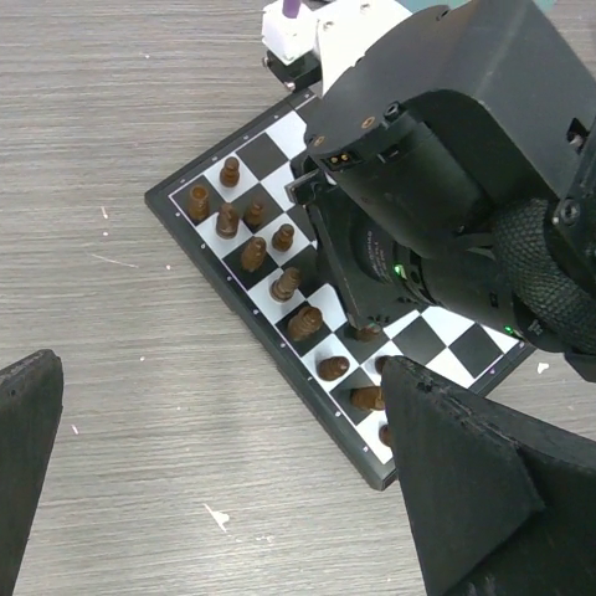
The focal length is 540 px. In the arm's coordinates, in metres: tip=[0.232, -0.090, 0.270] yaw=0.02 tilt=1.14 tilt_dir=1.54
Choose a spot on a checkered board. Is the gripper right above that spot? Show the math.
Checkered board: at (472, 354)
Going straight down, the gripper lands at: (189, 414)
Offset right in the picture ≈ 0.212 m
Offset up in the picture ≈ 0.045 m
Picture right, in the arm's axes = (cos(yaw), sin(yaw)) = (cos(0.02), sin(0.02)) = (1.000, 0.020)
Picture up, in the arm's axes = (-sin(yaw), cos(yaw)) = (-0.020, 1.000)
Move = offset right × picture right + offset up × picture up = 0.212 × (1.000, 0.020) + 0.045 × (-0.020, 1.000) = (0.211, 0.049) m
Target = tip + move = (0.232, -0.090) + (0.211, 0.049) = (0.443, -0.041) m
Length of the move = √(0.211² + 0.049²) = 0.217 m
Lined up (within 0.02 m)? 0.217 ≥ 0.02, so no
